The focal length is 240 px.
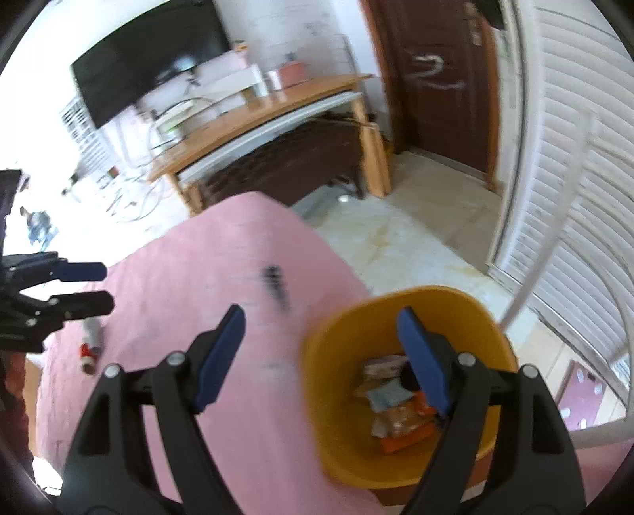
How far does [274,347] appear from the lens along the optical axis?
0.499 feet

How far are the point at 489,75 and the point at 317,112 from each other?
0.927 metres

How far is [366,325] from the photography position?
11.59 inches

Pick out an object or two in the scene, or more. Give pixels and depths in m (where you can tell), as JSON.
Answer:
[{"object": "small tube", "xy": [90, 345]}, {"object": "bin", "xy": [400, 380], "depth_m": 0.354}]

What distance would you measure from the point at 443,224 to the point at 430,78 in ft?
3.155

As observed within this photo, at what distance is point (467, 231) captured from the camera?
1086 millimetres

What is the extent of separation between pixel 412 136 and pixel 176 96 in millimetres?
1687

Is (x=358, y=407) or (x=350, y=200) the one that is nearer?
(x=358, y=407)

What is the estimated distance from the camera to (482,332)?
0.727 ft

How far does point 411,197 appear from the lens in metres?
1.382

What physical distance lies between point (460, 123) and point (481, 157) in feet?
0.817

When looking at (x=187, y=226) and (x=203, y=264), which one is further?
(x=187, y=226)

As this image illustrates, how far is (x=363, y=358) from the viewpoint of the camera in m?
0.360

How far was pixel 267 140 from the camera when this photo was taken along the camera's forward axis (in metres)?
1.361

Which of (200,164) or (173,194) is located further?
(173,194)

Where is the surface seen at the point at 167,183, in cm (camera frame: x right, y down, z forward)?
(-98.3, -43.0, 129.8)

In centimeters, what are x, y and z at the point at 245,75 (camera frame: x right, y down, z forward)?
(-47.6, -109.5, 118.6)

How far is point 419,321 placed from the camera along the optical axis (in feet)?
0.318
